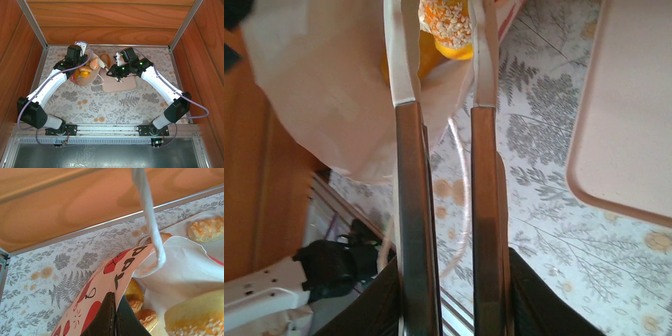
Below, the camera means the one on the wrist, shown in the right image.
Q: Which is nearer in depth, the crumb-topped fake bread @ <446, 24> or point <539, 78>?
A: The crumb-topped fake bread @ <446, 24>.
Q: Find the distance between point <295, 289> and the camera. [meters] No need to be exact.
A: About 0.38 m.
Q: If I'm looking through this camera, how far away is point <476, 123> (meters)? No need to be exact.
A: About 0.08 m.
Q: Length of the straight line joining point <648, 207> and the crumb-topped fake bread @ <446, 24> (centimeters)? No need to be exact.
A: About 25 cm.
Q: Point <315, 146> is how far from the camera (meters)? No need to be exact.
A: About 0.24 m.
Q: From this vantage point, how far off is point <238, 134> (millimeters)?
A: About 549 mm.
